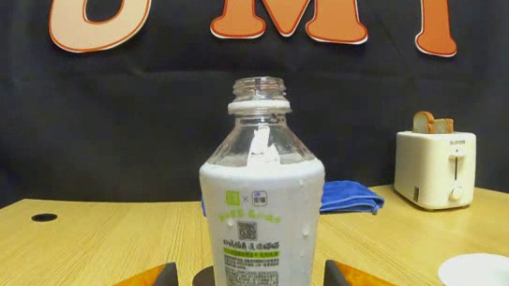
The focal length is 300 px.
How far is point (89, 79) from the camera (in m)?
0.610
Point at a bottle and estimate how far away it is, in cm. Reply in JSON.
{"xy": [261, 176], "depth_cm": 11.1}
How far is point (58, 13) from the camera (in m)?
0.577
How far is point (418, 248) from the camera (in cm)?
36.2
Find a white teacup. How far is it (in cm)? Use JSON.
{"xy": [483, 267], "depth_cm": 17.0}
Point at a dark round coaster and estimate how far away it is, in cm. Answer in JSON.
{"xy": [203, 281], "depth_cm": 30.9}
